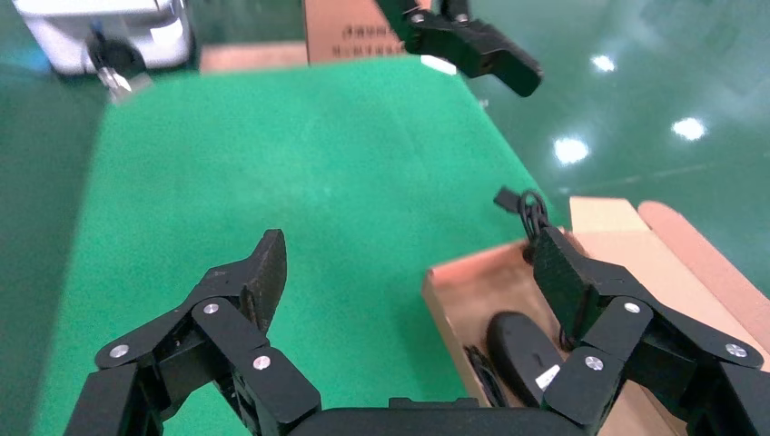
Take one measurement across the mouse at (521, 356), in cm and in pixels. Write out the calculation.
Actual size ≈ 6.0 cm
Endpoints: (500, 375), (546, 335)
Size in pixels = √((546 - 500)² + (375 - 335)²) = 61 px
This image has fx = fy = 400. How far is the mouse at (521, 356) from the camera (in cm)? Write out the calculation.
Depth = focal length · actual size / size in pixels = 400 · 6.0 / 61 = 39.3 cm
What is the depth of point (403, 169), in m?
0.57
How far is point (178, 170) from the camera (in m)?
0.54
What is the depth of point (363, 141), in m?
0.61
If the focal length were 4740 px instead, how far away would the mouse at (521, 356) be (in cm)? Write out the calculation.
Depth = focal length · actual size / size in pixels = 4740 · 6.0 / 61 = 466.2 cm
